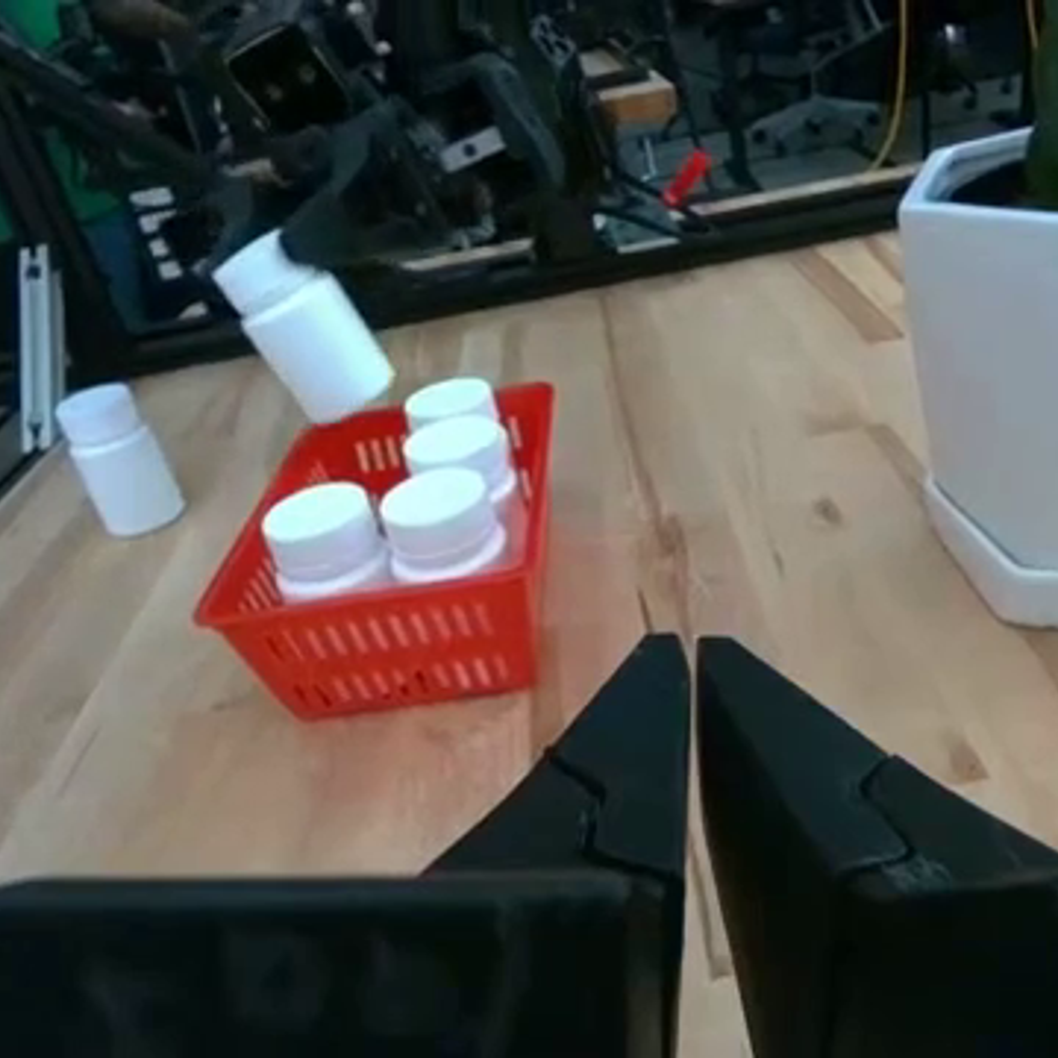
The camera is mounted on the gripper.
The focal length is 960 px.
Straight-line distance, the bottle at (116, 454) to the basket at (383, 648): 25 cm.
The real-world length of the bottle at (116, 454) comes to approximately 7 cm.
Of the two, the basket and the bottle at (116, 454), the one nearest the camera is the basket.
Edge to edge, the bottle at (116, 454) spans 4 cm.
